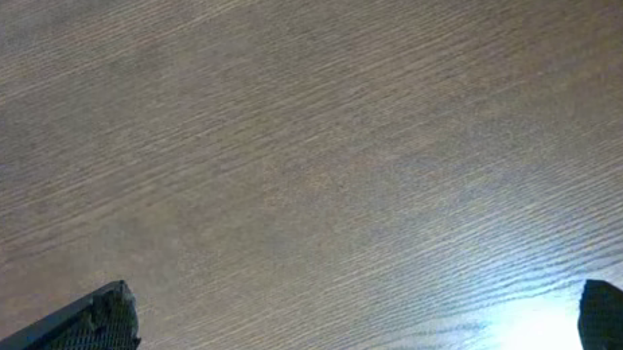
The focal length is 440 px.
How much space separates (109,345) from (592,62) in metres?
0.341

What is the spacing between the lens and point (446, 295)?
30.4 centimetres

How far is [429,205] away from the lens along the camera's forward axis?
304 mm

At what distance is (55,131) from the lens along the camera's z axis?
0.312 metres

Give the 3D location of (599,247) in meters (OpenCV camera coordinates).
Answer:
(0.206, 0.052, 0.299)

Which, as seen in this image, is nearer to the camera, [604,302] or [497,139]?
[604,302]

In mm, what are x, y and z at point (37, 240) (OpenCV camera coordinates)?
(-185, 44, 313)

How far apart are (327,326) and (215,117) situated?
163 mm

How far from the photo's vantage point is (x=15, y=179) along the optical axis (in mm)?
313

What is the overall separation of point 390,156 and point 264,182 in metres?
0.090

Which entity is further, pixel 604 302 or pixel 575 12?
pixel 575 12

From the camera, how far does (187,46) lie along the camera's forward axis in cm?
30.9

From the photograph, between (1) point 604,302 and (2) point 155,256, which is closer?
(1) point 604,302

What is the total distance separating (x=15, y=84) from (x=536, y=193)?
14.67 inches

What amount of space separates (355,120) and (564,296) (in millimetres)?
194

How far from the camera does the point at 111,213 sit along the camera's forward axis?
0.311m

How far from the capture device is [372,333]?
306 millimetres

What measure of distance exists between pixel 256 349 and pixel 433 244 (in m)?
0.141

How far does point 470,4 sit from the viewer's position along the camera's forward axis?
301 millimetres

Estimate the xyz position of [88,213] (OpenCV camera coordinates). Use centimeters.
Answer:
(-15.2, 2.6, 31.2)

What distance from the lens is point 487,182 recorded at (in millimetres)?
302
